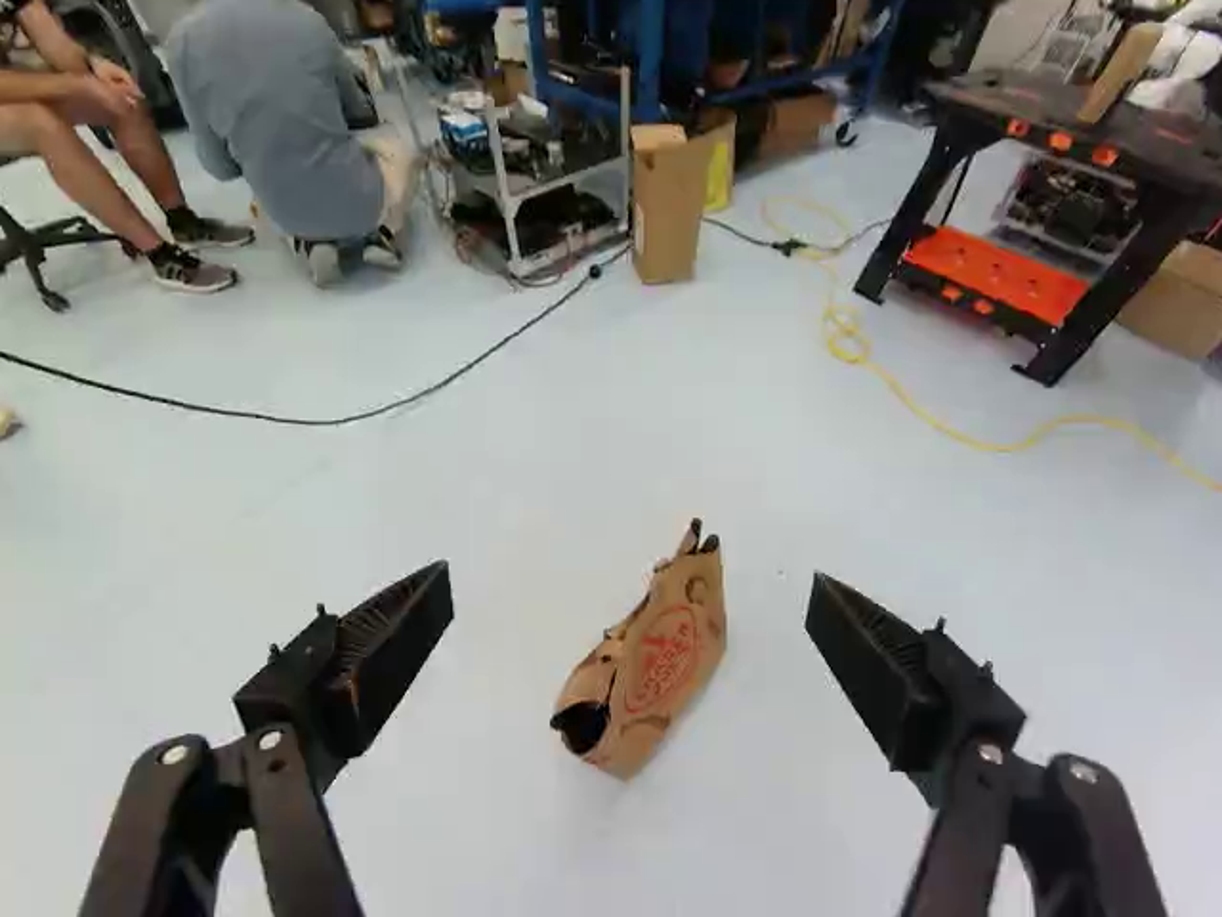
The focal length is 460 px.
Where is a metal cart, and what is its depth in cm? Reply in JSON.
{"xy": [552, 184], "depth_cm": 148.0}
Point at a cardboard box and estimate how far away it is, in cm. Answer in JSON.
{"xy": [669, 199], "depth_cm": 149.1}
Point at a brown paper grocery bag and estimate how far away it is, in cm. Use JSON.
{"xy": [661, 669], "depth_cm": 73.9}
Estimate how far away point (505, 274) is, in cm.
171.1
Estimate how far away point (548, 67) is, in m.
1.76
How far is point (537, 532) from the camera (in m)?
1.05
